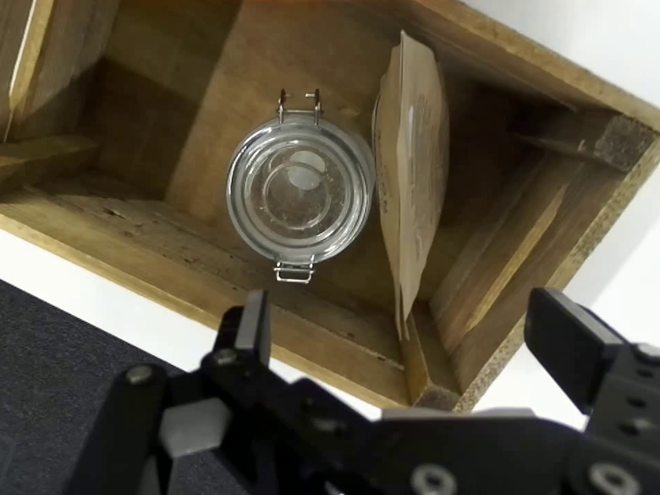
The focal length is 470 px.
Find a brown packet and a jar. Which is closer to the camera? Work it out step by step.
Brown packet: at (410, 119), depth ≈ 19.7 cm
Jar: at (300, 188), depth ≈ 29.6 cm
Depths: 19.7 < 29.6
Answer: brown packet
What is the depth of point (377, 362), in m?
0.33
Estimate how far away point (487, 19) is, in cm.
22.6
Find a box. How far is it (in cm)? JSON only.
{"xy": [110, 93], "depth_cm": 38.7}
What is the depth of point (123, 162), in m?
0.40
